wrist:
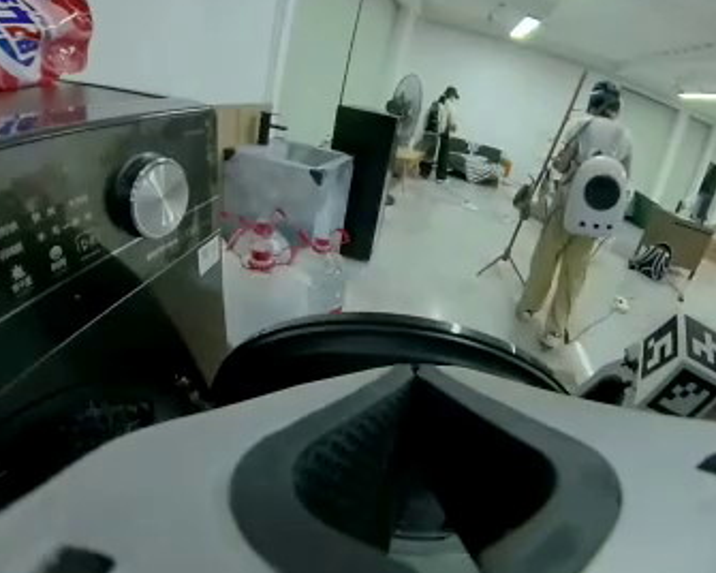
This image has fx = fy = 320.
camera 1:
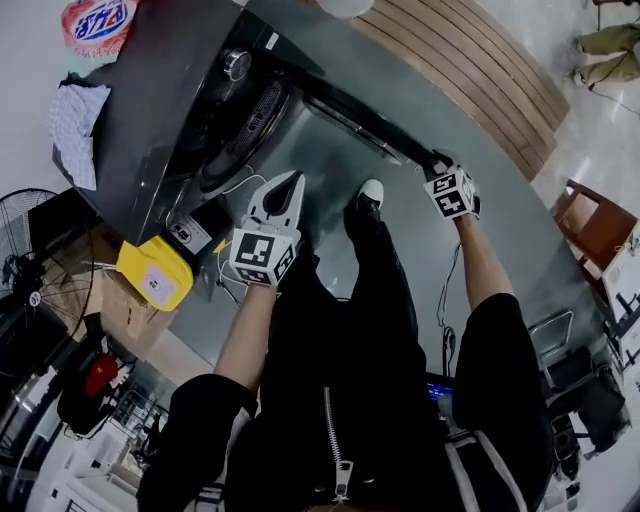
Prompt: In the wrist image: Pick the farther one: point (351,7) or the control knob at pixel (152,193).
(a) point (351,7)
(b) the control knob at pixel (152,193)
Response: a

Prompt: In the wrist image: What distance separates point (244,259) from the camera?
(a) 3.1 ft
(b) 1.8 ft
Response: a

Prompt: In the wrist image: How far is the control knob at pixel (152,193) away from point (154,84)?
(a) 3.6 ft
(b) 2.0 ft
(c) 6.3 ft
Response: a

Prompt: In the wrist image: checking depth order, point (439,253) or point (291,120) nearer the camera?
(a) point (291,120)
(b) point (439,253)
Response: a

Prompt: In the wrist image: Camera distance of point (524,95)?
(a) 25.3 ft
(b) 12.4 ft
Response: b

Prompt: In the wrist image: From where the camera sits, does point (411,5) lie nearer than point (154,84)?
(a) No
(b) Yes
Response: a

